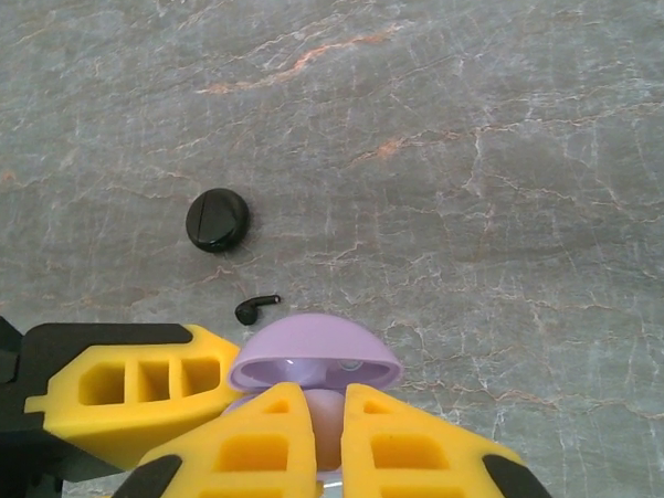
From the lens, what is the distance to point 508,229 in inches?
10.65

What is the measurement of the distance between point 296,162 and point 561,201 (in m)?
0.18

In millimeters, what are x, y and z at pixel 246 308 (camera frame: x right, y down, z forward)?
(-59, 41, 299)

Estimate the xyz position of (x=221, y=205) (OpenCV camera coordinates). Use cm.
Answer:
(-8.1, -3.1, 31.5)

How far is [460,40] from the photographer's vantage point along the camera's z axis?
31.6cm

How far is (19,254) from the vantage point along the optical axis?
1.278 feet

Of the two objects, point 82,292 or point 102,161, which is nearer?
point 82,292

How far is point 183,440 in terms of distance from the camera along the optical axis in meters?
0.07

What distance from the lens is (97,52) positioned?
0.43 m

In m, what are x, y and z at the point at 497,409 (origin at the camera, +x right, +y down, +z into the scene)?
(0.094, 0.091, 0.246)

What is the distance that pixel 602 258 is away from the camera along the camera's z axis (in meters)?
0.25

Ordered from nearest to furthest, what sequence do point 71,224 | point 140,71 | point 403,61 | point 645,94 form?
point 645,94
point 403,61
point 71,224
point 140,71

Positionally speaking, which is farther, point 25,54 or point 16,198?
point 25,54

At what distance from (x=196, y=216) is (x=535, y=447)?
263mm

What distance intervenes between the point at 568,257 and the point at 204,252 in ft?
0.82

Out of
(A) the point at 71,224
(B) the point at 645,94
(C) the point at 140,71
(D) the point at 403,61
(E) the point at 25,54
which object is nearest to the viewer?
(B) the point at 645,94

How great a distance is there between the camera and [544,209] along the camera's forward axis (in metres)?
0.27

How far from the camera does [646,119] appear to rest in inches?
10.39

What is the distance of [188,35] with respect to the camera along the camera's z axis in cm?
40.1

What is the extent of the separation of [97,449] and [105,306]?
0.27 metres

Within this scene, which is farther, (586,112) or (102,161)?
(102,161)

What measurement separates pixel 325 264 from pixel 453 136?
12.5cm

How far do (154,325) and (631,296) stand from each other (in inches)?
9.84
